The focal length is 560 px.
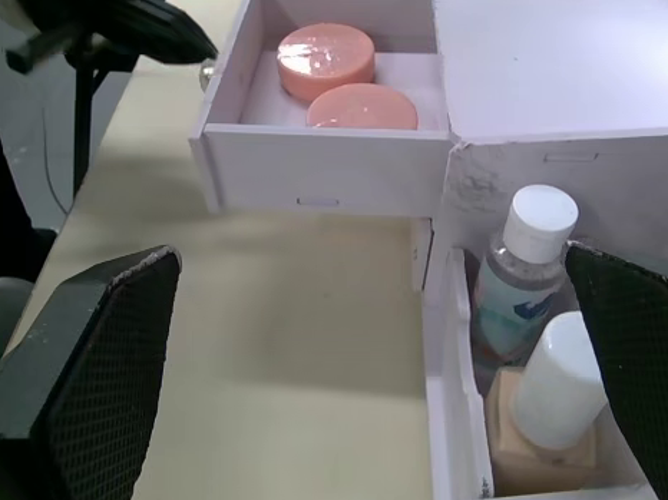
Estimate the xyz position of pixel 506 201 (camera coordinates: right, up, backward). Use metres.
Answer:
(0.069, 0.020, -0.227)

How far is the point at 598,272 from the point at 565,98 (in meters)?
0.160

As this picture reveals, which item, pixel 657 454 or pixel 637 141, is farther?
pixel 637 141

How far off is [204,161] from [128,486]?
0.179 m

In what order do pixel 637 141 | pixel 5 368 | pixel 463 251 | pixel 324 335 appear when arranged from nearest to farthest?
pixel 5 368 → pixel 637 141 → pixel 463 251 → pixel 324 335

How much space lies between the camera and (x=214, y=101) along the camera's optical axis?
249 mm

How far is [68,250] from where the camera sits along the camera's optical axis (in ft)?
1.110

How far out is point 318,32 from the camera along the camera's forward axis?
31.6 centimetres

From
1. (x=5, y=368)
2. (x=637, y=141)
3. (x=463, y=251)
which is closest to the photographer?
(x=5, y=368)

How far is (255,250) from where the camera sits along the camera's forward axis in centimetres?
33.4

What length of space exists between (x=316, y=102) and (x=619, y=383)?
0.220 metres

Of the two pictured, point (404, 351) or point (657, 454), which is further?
point (404, 351)

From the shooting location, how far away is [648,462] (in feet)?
0.268

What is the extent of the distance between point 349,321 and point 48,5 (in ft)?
0.780

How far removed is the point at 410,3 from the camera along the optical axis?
1.052ft

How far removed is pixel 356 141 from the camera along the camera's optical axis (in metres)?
0.225

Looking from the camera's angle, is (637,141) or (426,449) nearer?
(637,141)

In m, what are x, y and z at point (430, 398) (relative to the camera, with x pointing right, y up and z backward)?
(0.044, -0.068, -0.263)

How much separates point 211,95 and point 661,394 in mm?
218

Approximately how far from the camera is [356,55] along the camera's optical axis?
30.1cm

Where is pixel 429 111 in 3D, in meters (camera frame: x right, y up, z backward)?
(0.050, 0.073, -0.294)

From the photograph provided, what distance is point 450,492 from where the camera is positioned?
22.9 centimetres

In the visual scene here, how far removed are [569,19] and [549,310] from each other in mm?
145
